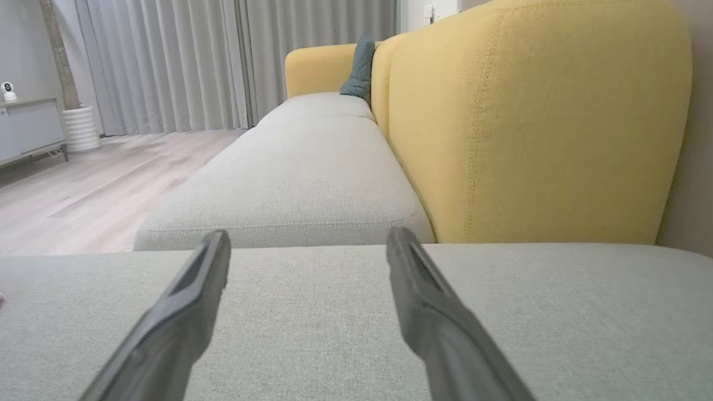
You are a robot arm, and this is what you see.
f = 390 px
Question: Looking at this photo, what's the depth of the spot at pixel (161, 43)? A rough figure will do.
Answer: about 357 centimeters

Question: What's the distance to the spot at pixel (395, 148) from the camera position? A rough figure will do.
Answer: about 135 centimeters

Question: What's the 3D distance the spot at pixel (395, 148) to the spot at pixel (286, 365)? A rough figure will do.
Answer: about 112 centimeters

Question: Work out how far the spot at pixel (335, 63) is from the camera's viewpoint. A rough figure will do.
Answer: about 282 centimeters

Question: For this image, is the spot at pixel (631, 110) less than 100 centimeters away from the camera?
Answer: yes

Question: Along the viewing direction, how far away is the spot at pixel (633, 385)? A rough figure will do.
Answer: about 28 centimeters

